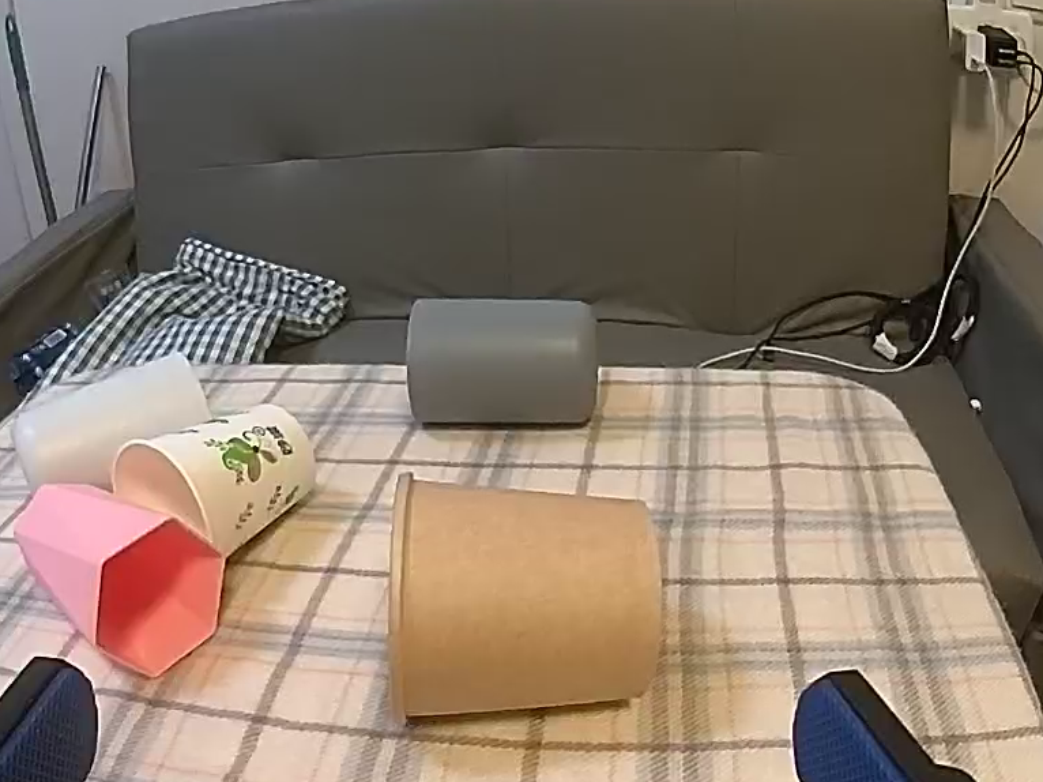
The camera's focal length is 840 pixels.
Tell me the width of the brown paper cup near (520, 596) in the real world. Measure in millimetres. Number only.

88

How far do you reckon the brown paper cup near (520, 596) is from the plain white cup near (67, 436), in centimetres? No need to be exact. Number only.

26

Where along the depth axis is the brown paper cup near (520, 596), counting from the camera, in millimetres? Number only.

265

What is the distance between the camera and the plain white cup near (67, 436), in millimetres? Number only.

395

